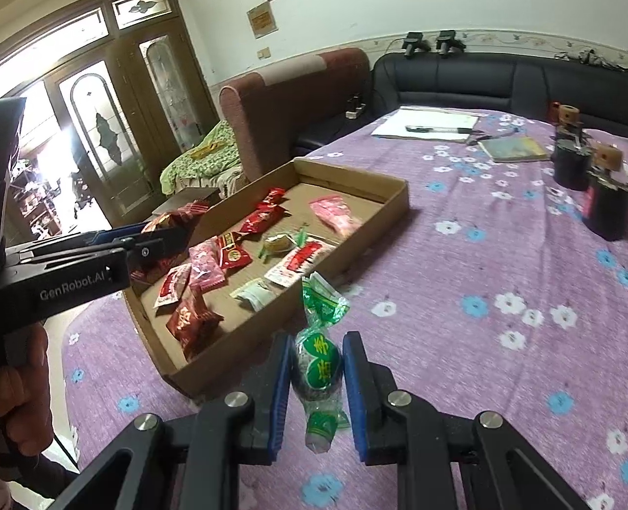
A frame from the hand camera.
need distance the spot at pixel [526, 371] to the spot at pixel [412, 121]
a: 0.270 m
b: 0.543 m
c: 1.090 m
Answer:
b
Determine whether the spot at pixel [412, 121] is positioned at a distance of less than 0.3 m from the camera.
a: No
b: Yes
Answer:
a
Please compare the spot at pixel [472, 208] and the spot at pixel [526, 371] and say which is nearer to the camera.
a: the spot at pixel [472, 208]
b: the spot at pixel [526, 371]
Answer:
b
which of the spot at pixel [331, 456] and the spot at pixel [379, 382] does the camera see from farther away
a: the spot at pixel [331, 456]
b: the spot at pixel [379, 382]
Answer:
a
